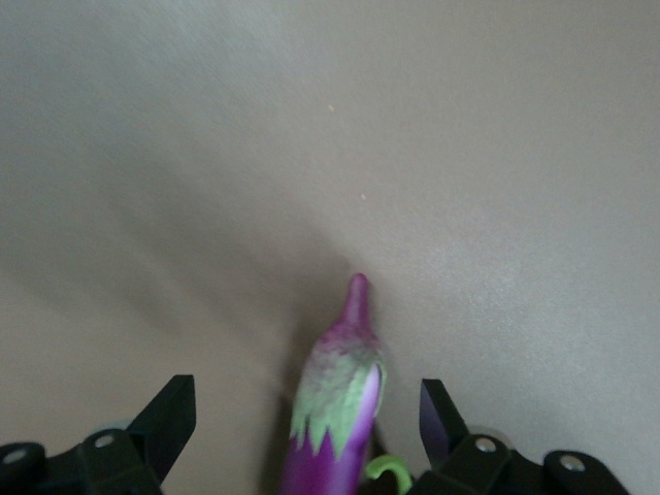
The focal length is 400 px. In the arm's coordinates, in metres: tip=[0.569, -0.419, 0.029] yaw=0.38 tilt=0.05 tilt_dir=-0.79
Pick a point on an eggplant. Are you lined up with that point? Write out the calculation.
Eggplant: at (335, 414)
Going straight down, the gripper lands at: (309, 393)
Offset right in the image ≈ 0.011 m
Offset up in the image ≈ -0.007 m
Image right, in the arm's axes = (cos(yaw), sin(yaw)) = (cos(0.38), sin(0.38)) = (0.929, 0.371)
Image up, in the arm's axes = (-sin(yaw), cos(yaw)) = (-0.371, 0.929)
Move = offset right × image right + offset up × image up = 0.011 × (0.929, 0.371) + (-0.007) × (-0.371, 0.929) = (0.013, -0.002) m
New position = tip + move = (0.569, -0.419) + (0.013, -0.002) = (0.582, -0.421) m
Length of the move = √(0.013² + (-0.002)²) = 0.013 m
Lined up (within 0.02 m)? 0.013 < 0.02, so yes
